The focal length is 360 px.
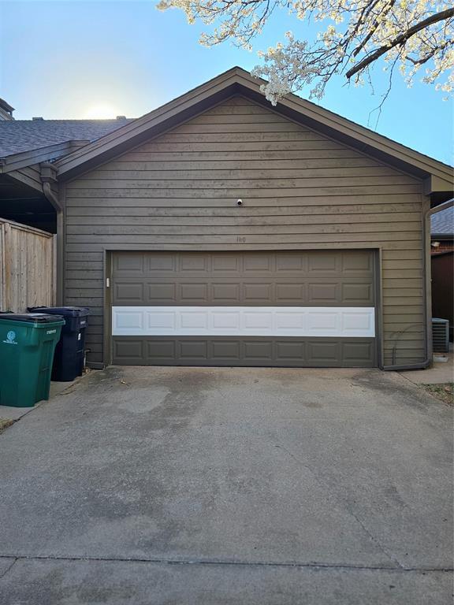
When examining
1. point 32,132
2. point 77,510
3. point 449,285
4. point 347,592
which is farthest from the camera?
point 449,285

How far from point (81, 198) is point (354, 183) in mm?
4750

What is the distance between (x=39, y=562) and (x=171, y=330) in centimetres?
458

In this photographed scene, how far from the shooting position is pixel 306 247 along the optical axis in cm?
628

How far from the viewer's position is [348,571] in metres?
1.91

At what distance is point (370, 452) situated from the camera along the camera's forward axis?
3.28 metres

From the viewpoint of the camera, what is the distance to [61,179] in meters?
6.27

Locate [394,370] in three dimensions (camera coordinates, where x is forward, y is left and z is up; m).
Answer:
(6.21, -2.86, -1.16)

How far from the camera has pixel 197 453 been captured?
325cm

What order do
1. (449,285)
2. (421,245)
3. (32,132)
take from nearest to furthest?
(421,245), (32,132), (449,285)

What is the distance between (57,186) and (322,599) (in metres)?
6.66

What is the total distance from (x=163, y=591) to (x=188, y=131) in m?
6.40

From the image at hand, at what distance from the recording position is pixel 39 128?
848 cm

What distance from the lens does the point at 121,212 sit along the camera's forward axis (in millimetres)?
6387

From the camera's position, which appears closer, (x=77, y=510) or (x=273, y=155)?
(x=77, y=510)

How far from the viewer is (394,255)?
20.5ft

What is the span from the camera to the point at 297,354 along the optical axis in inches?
252

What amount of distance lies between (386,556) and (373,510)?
44 cm

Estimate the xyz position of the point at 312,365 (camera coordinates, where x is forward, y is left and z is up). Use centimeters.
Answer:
(639, -150, -110)

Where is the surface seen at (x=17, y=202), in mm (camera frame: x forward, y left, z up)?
(6852, 3942, 1893)

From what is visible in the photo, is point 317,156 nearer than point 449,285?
Yes

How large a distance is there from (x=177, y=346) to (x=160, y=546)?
4.44 meters

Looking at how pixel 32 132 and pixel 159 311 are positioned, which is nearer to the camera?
pixel 159 311
